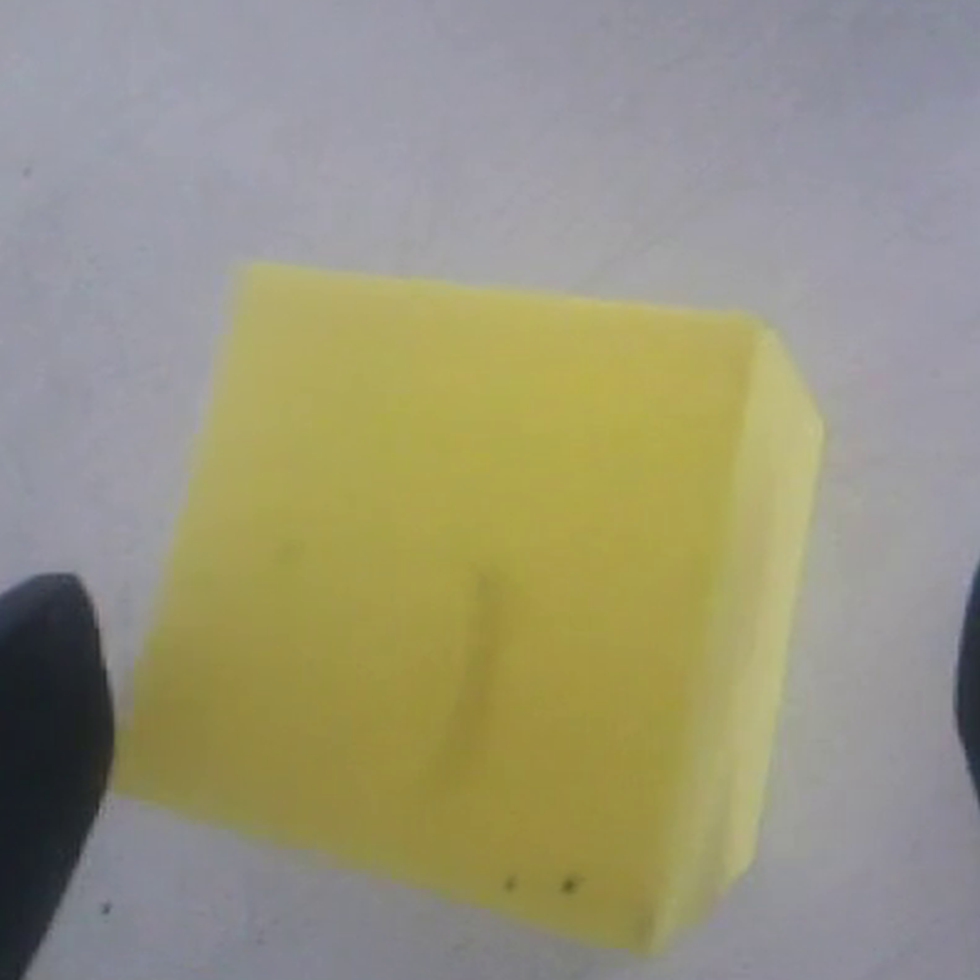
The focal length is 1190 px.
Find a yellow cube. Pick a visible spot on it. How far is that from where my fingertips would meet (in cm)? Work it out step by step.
Where the fingertips would meet: at (510, 697), depth: about 12.1 cm
Yellow cube: at (459, 501), depth: about 11.8 cm
Forward = object depth - fingertip depth = 11.8 - 12.1 = -0.3 cm
Right of the fingertips: about -0.5 cm
Down from the fingertips: about -2.0 cm
Straight-line distance = sqrt(forward^2 + right^2 + down^2) = sqrt((-0.3)^2 + (-0.5)^2 + (-2.0)^2) = 2.1 cm
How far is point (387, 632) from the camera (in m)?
0.117
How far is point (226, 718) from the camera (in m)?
0.120
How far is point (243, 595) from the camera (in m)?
0.125
